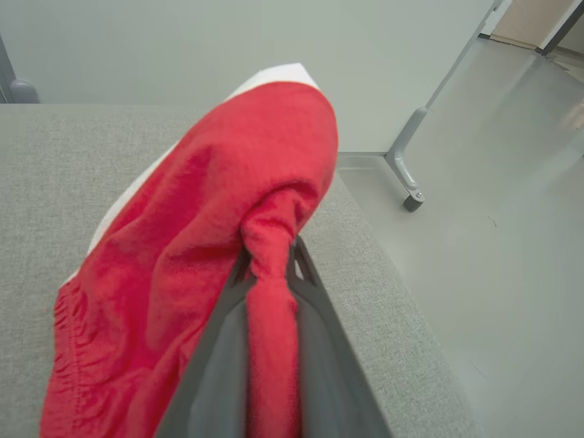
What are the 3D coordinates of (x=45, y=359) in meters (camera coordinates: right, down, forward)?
(-0.140, 0.081, 0.154)

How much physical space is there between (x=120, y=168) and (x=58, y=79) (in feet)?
1.413

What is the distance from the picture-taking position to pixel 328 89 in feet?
2.456

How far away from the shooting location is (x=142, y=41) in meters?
0.518

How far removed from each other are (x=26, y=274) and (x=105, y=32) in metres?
0.501

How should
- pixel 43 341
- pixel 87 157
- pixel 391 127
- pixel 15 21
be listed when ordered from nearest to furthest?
pixel 43 341 → pixel 87 157 → pixel 15 21 → pixel 391 127

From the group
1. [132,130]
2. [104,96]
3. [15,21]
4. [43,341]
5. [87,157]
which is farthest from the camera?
[104,96]

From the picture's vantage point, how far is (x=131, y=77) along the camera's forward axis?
0.556 meters

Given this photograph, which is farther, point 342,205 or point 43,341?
point 342,205

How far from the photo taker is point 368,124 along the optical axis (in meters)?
0.893

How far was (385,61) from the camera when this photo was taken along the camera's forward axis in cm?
74.5

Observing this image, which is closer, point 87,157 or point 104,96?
point 87,157

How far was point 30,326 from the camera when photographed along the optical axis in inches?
6.30

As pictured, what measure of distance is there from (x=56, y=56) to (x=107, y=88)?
96 mm

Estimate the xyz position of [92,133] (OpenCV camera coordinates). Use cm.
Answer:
(-19.9, -8.6, 27.9)

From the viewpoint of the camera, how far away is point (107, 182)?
245 millimetres

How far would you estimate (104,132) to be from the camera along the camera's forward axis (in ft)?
0.936

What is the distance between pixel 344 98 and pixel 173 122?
570 mm

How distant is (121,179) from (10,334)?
0.141 m

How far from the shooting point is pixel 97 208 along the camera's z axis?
224 millimetres

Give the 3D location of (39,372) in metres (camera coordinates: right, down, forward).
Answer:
(-0.140, 0.086, 0.150)

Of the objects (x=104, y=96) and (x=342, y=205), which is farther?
(x=104, y=96)

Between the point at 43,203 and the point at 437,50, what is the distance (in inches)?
34.90
